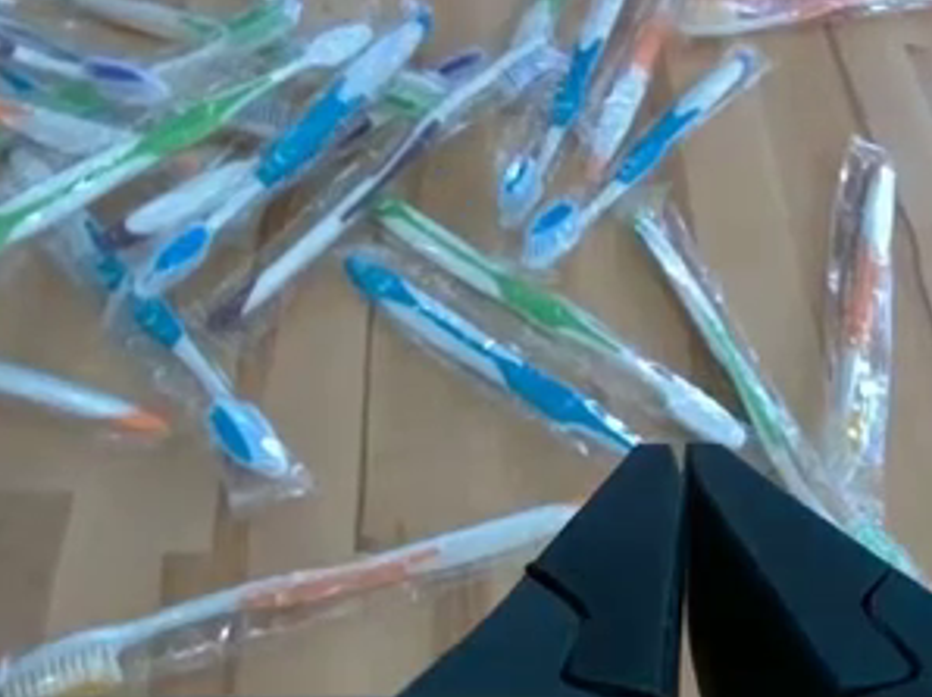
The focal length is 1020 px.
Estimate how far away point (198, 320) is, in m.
0.355
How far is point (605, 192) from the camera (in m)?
0.422
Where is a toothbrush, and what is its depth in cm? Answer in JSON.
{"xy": [417, 232], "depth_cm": 39.0}
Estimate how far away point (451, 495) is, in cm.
33.8
